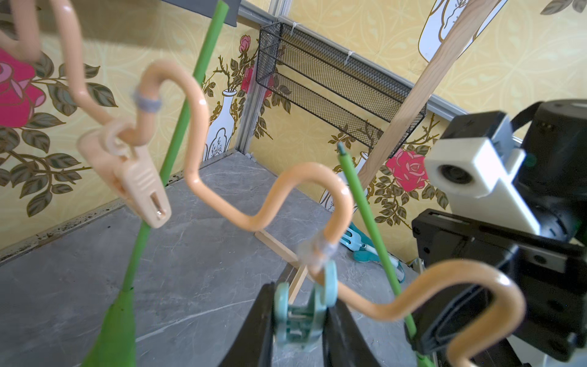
tool tip to the pale blue plastic clip located at <319, 297>: 2.1 cm
